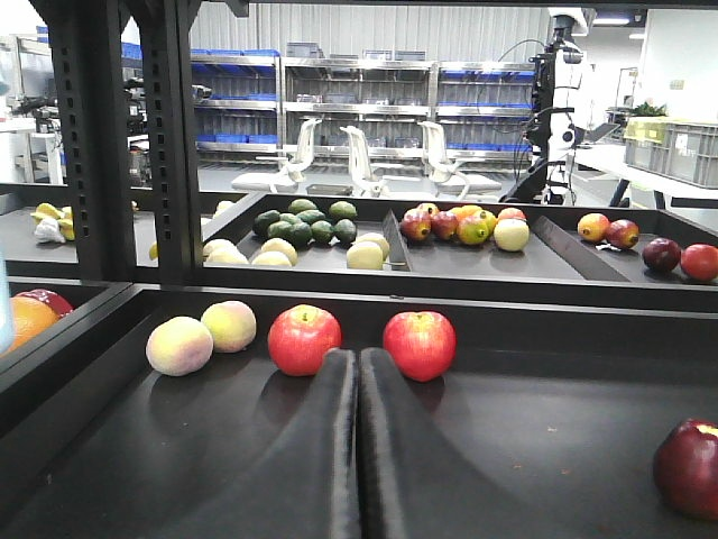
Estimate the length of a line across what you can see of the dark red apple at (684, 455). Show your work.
True size ≈ 7.9 cm
Edge pixels: (684, 421), (684, 513)
Apparent size = 513 - 421 = 92 px
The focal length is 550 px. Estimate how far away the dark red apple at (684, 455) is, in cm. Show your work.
Distance from the camera = focal length × true size / apparent size = 550 × 7.9 / 92 = 47.2 cm
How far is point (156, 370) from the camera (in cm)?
75.2
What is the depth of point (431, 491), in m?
0.068
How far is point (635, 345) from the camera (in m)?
0.815
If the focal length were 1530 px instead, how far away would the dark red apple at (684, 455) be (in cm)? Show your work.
Distance from the camera = focal length × true size / apparent size = 1530 × 7.9 / 92 = 131.4 cm
